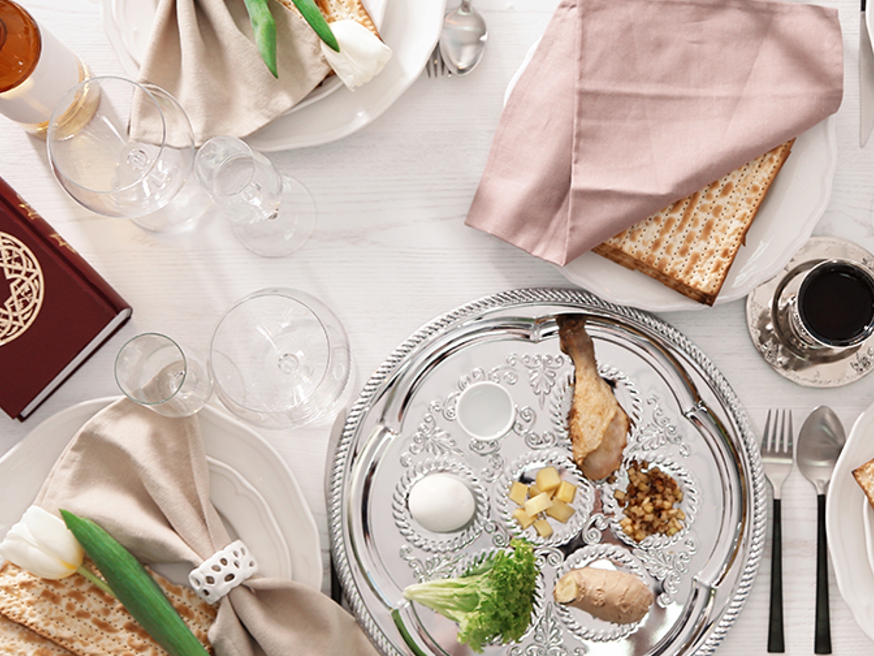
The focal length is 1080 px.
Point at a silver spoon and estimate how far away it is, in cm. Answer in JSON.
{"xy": [819, 476], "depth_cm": 84.9}
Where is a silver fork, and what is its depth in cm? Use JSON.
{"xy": [777, 472], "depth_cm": 84.9}
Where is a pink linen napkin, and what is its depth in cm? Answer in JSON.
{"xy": [647, 108], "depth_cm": 82.7}
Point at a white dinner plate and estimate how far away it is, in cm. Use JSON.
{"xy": [858, 508], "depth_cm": 84.1}
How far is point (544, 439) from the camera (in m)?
0.838
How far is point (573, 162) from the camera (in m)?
0.810
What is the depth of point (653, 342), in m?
0.850
